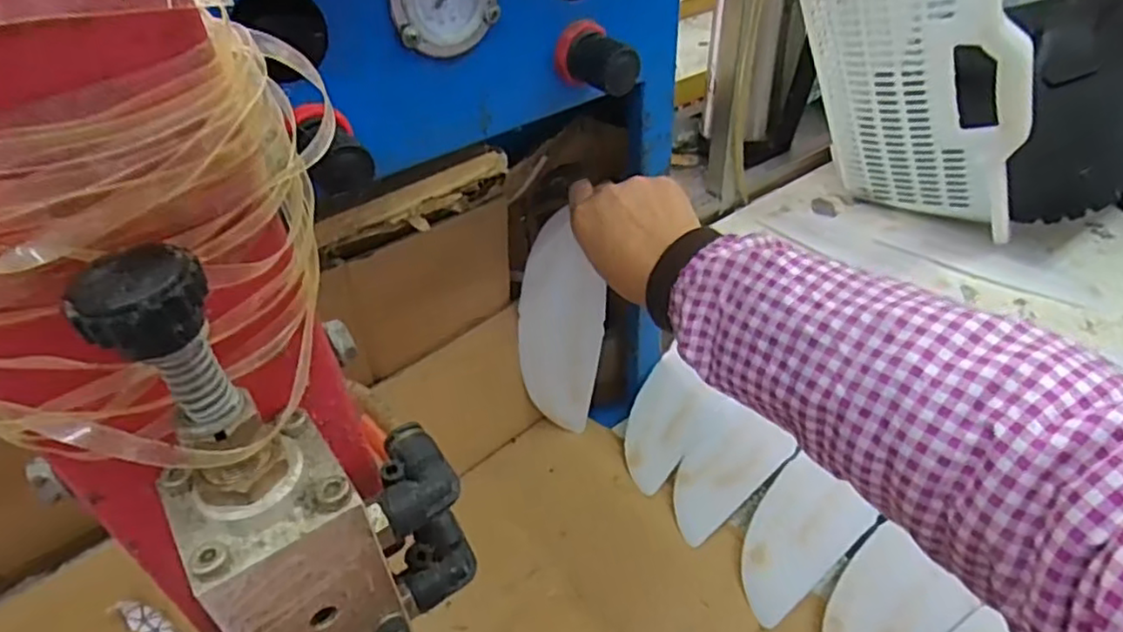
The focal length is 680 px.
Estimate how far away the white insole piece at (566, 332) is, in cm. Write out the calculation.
Edge pixels: (568, 205), (534, 405)
Physical size ≈ 17.7 cm
Size in pixels = √((568 − 534)² + (405 − 205)²) = 203 px
Depth = focal length × physical size ÷ size in pixels = 680 × 17.7 ÷ 203 = 59.3 cm
